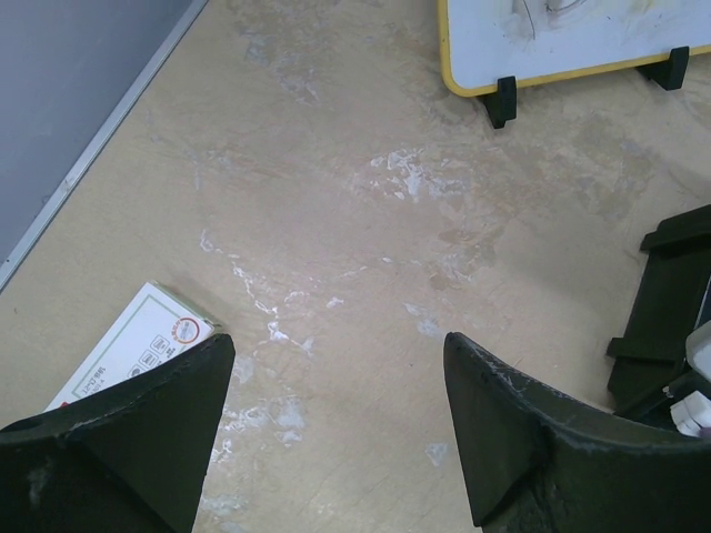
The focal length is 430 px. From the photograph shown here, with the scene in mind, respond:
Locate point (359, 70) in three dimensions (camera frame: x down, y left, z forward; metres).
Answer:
(-0.165, 0.001, 0.356)

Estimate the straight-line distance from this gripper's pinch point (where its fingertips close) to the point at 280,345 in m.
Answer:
0.184

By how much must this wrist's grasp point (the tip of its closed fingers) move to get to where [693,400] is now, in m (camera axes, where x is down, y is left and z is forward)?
(0.032, -0.154, 0.039)

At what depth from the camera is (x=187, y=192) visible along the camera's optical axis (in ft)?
1.095

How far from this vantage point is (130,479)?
0.080 meters

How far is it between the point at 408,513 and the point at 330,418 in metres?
0.088

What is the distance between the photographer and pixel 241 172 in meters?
0.338

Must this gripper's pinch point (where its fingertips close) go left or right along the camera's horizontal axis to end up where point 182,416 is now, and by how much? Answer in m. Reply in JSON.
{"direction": "left", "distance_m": 0.035}

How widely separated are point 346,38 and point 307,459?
1.100 ft

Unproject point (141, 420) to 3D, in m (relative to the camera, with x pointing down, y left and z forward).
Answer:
(0.029, 0.043, 0.084)

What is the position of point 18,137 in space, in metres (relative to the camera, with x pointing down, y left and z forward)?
(-0.095, 0.245, 0.305)

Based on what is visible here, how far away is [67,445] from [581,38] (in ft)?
1.290

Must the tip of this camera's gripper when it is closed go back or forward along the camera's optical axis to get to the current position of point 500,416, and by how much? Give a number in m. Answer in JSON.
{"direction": "back", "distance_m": 0.056}

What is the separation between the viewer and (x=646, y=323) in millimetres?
300

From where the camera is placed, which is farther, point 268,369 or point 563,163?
point 563,163

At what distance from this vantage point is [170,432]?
0.097 metres

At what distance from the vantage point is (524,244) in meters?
0.343

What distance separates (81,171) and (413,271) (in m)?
0.276

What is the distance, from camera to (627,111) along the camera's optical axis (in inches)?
14.34

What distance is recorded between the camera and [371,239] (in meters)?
0.336

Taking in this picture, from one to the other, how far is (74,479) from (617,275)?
375 millimetres

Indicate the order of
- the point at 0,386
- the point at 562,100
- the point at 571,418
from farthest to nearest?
the point at 562,100 > the point at 0,386 > the point at 571,418

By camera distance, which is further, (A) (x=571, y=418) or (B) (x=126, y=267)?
(B) (x=126, y=267)

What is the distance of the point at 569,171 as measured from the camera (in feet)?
1.160

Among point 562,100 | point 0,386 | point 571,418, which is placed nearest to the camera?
point 571,418

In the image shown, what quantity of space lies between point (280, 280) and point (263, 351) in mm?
54

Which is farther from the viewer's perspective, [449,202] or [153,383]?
[449,202]
